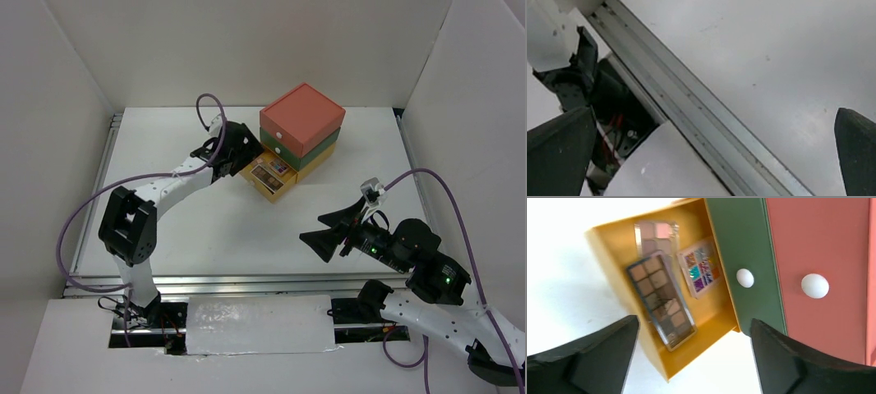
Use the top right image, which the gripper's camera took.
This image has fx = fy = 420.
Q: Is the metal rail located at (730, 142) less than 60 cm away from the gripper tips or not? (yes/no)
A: Yes
